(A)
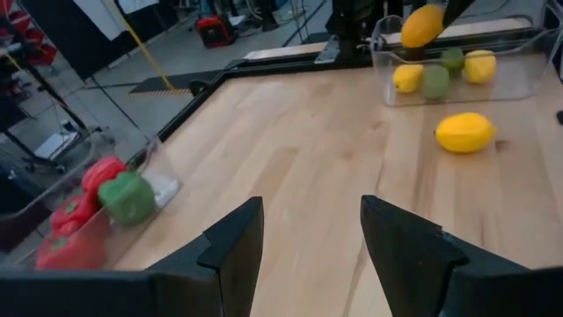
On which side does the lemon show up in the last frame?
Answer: right
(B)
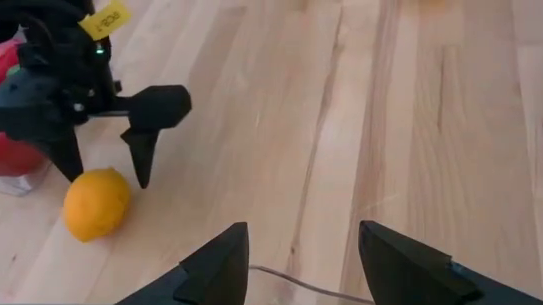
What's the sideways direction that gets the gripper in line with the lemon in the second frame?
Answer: left
